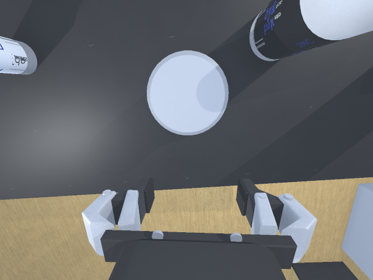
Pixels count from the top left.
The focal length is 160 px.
Along the camera's viewing axis, the surface at (359, 55) is 8.8in out.
The scene depth at the can @ (187, 93) is 5.6in.
The surface at (265, 21) has a depth from the camera of 6.8in.
The straight-line distance between the can @ (187, 93) and the surface at (100, 98) is 7.1in.
The surface at (308, 178) lies at roughly 11.3in from the camera.
From the lens, the surface at (312, 29) is about 4.8in away.
Measured in 3D, the distance from the surface at (359, 55) to the surface at (361, 218) is 67.5in.
Between the surface at (100, 98) and the surface at (361, 218), the one lying at greater depth is the surface at (361, 218).
